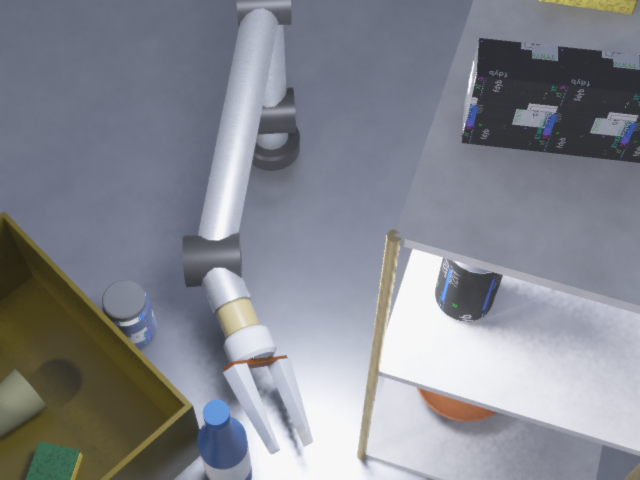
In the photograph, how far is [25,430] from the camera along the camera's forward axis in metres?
1.333

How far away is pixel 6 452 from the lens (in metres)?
1.317

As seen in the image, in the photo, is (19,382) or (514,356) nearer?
(514,356)

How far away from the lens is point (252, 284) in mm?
1451

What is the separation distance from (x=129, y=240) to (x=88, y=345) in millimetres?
178

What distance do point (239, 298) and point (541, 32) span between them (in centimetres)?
53.8

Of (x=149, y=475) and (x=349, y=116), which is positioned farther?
(x=349, y=116)

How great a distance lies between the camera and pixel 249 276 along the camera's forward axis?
145.8cm

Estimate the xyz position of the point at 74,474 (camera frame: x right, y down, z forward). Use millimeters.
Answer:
(-321, 306, 1292)

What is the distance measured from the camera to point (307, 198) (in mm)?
1527

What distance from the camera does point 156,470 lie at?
1231mm

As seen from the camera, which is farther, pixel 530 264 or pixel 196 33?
pixel 196 33

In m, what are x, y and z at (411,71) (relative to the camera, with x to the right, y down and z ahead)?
(0.153, -0.282, 1.655)

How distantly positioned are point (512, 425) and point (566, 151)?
1.902ft

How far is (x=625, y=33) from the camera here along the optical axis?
36.73 inches

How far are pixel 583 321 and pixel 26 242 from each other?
0.710 m

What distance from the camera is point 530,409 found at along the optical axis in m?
1.045

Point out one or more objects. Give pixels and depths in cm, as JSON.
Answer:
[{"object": "jar", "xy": [130, 311], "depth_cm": 131.0}]
